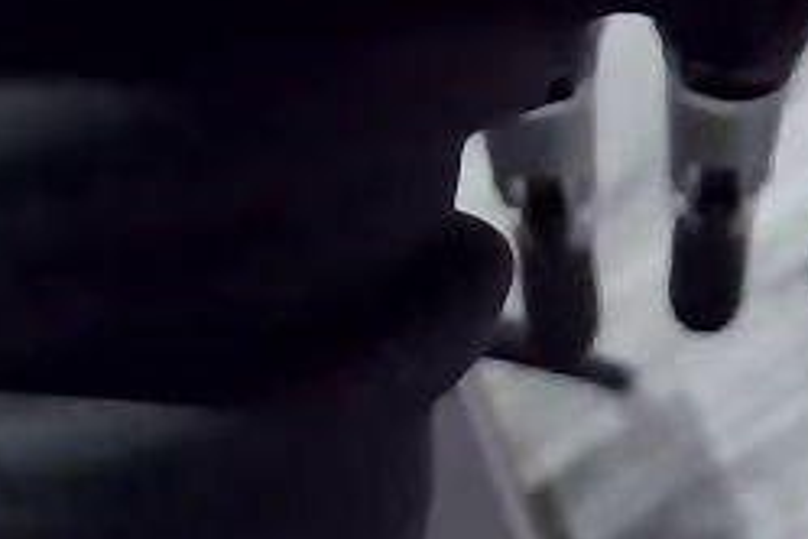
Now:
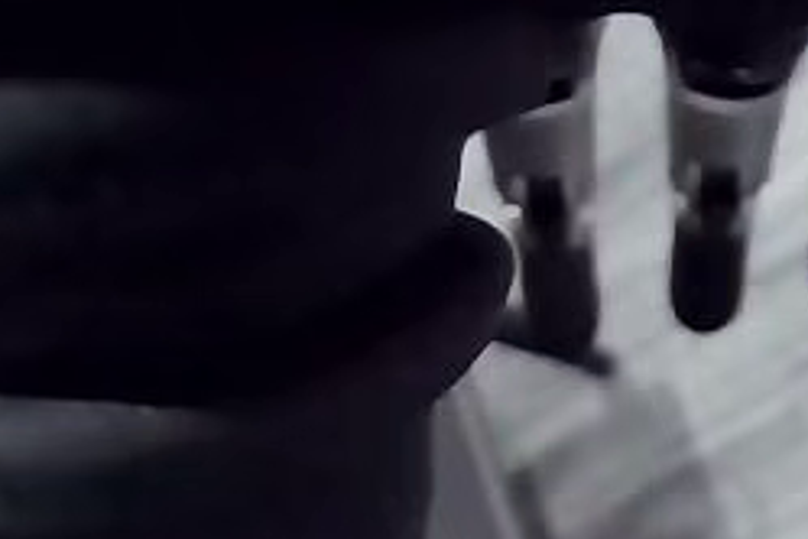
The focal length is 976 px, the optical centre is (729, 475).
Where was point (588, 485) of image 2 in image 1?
[609, 498]
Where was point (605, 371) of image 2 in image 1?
[621, 384]
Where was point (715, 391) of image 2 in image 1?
[733, 398]
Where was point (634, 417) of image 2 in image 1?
[653, 428]
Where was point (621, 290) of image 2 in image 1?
[637, 301]
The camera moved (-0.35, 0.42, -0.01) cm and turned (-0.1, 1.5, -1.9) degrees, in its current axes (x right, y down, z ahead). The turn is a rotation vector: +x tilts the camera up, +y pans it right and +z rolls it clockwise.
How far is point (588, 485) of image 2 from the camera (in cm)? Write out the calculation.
In image 1: (609, 498)
Lens distortion: small
Corrected for the turn = (609, 498) rotated by (0.1, -1.5, 1.9) degrees = (582, 492)
Parallax in y = 492 - 485 = 7 px, too small to triangulate
Estimated depth ≈ 75.9 cm
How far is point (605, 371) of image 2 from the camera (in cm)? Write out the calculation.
In image 1: (621, 384)
Lens distortion: small
Corrected for the turn = (621, 384) rotated by (0.1, -1.5, 1.9) degrees = (598, 378)
Parallax in x = 598 - 605 = -7 px, too small to triangulate
Estimated depth ≈ 74.9 cm
